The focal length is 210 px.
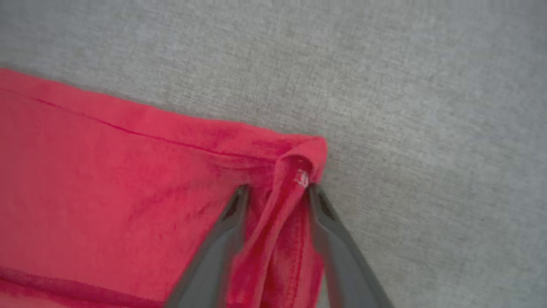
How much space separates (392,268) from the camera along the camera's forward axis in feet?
0.32

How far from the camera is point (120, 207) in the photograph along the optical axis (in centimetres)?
10.6

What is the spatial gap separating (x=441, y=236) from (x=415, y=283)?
0.084 ft

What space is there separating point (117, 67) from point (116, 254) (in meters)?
0.10

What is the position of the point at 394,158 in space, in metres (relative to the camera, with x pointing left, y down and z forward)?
(-0.055, -0.005, 0.096)

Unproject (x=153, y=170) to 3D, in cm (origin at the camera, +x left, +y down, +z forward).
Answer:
(6.0, 0.0, 10.4)

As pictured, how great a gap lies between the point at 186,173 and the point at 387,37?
0.11m

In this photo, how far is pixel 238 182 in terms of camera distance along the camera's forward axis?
102 mm

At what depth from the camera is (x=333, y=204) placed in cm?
9.8

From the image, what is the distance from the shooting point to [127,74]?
10.2cm

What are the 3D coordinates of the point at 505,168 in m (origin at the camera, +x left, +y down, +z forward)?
(-0.109, -0.001, 0.094)

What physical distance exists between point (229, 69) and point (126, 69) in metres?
0.05

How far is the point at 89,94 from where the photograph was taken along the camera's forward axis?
4.10 inches

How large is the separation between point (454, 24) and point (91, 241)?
21.0 centimetres

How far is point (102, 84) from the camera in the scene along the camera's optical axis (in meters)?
0.10

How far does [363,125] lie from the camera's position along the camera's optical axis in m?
0.10

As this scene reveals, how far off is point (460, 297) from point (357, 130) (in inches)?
3.78

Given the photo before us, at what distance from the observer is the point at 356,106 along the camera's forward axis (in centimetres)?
9.6
